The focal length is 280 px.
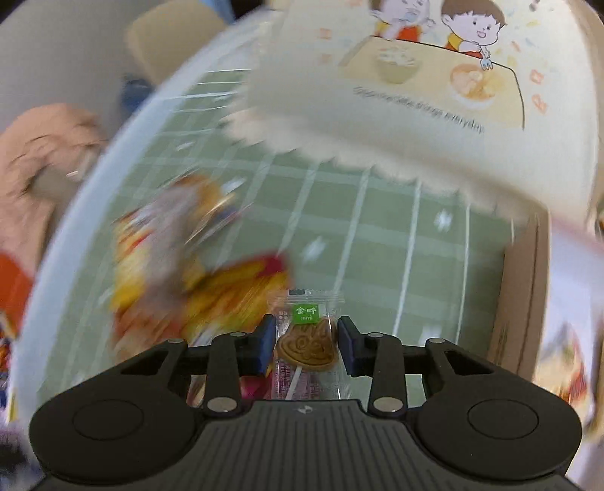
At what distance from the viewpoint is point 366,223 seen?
22.7 cm

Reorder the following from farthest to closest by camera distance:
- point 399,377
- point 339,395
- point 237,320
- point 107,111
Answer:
point 107,111 → point 237,320 → point 339,395 → point 399,377

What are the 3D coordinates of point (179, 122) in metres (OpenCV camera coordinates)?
(-0.176, -0.187, 0.336)

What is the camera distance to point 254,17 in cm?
52.6

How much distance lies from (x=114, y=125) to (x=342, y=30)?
1934 millimetres

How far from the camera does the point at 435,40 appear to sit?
0.546 ft

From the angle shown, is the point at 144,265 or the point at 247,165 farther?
the point at 247,165

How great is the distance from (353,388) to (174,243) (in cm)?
17.0

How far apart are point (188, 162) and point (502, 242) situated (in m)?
0.332

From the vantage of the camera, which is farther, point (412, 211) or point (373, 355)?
point (412, 211)

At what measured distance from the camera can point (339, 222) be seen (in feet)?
0.757

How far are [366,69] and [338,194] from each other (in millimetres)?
122

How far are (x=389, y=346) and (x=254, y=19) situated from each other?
2.543 feet

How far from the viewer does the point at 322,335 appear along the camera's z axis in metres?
0.138

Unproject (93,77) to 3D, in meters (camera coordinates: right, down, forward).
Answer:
(-1.344, -1.136, 1.132)

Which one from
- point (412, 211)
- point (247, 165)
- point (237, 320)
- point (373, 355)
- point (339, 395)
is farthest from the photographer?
point (247, 165)

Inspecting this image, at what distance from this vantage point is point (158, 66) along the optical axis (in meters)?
0.632

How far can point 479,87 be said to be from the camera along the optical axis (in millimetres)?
169

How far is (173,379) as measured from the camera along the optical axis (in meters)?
0.067

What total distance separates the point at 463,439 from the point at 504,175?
234 mm

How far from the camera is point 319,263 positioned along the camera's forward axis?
219mm

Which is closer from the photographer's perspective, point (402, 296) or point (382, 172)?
point (402, 296)

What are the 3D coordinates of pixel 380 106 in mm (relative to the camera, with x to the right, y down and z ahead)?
(69, -135, 223)
